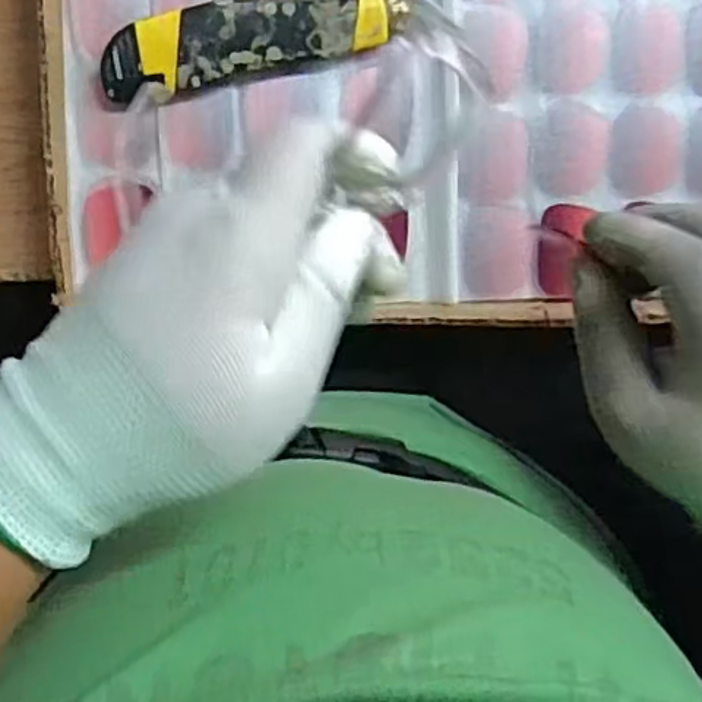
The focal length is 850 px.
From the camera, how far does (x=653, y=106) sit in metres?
0.448

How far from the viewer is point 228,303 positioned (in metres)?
0.224

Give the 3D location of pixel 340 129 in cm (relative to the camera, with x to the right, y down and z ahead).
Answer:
(-0.3, -6.4, 23.8)

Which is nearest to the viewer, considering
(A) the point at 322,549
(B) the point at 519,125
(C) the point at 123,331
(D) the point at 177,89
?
(C) the point at 123,331

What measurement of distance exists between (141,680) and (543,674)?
119mm

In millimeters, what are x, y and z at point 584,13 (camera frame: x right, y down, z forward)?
(123, -178, 434)

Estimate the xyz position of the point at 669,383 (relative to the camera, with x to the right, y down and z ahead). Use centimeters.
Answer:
(11.9, 1.1, 33.2)

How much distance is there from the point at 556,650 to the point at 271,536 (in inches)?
3.75

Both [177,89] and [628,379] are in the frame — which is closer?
[628,379]

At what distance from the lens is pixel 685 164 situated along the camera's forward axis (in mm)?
458

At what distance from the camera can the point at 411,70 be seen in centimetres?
42.6

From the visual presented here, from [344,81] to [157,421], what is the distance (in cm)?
25.9

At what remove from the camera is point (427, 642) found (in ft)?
0.865

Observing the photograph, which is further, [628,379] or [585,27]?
[585,27]

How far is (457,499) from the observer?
12.93 inches

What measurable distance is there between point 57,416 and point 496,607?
0.148 meters

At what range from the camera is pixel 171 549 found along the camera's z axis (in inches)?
11.72

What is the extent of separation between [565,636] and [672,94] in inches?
11.66

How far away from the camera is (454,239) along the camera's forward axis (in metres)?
0.448

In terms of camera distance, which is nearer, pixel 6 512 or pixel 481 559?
pixel 6 512

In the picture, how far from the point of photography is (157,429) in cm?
22.3

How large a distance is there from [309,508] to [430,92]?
23.4 cm

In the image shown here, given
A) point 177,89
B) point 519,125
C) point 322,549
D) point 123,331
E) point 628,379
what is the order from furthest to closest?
1. point 519,125
2. point 177,89
3. point 628,379
4. point 322,549
5. point 123,331
